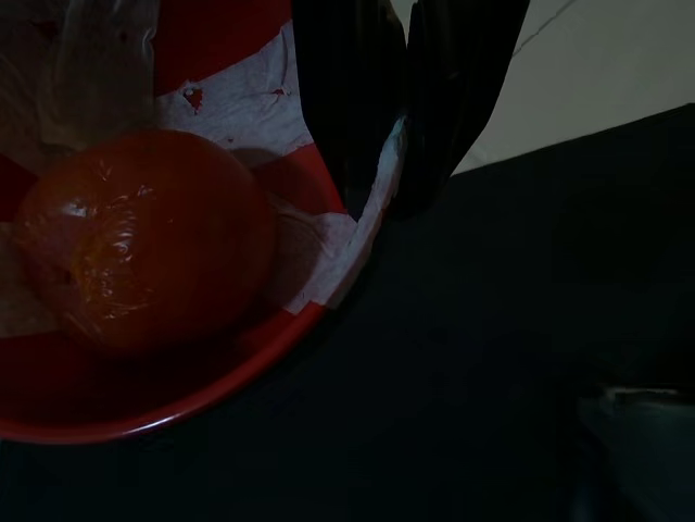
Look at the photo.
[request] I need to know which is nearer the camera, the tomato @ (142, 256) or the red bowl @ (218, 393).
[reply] The red bowl.
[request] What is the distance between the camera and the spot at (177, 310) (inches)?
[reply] Approximately 4.0 inches.
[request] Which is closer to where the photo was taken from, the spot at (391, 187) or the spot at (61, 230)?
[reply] The spot at (391, 187).
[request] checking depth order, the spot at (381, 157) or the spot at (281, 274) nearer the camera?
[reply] The spot at (381, 157).
